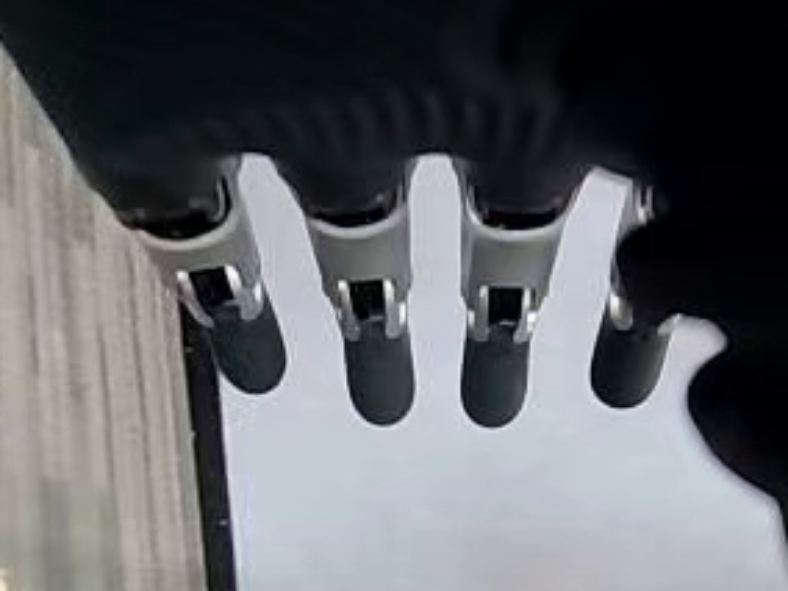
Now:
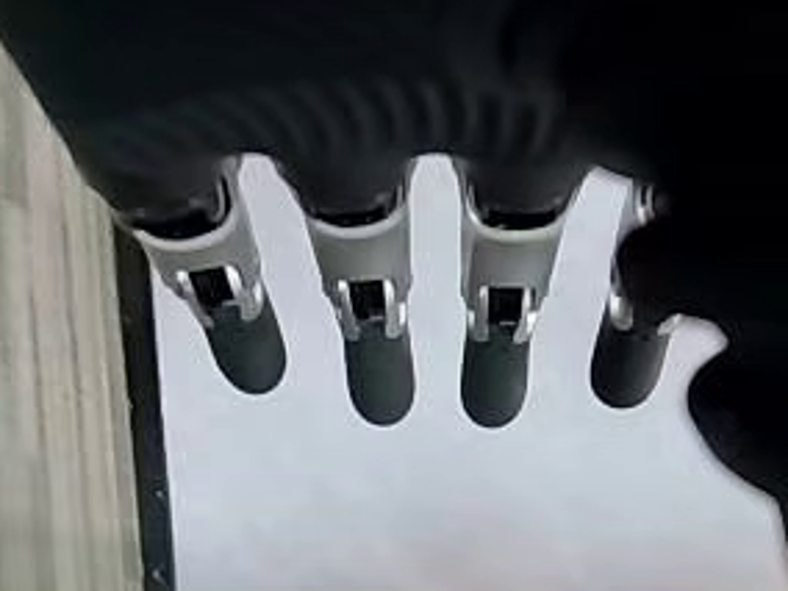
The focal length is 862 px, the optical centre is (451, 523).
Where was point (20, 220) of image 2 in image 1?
[88, 259]
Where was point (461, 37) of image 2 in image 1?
on the gripper
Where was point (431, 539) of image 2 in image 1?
[493, 567]
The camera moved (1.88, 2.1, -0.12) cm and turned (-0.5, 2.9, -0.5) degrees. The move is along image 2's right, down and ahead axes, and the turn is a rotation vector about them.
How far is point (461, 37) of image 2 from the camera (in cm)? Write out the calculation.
In image 1: it moves with the camera, so can't triangulate
Estimated depth ≈ 6.1 cm
